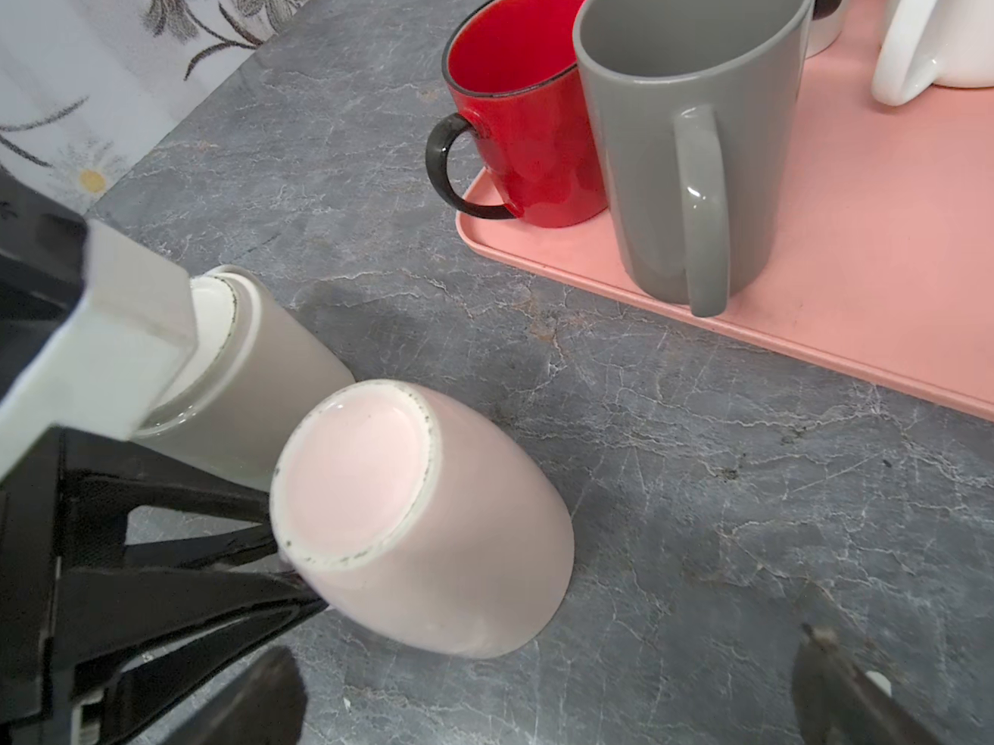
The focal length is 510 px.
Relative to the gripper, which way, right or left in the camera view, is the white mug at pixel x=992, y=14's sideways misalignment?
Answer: right
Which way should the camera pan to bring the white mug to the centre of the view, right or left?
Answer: right
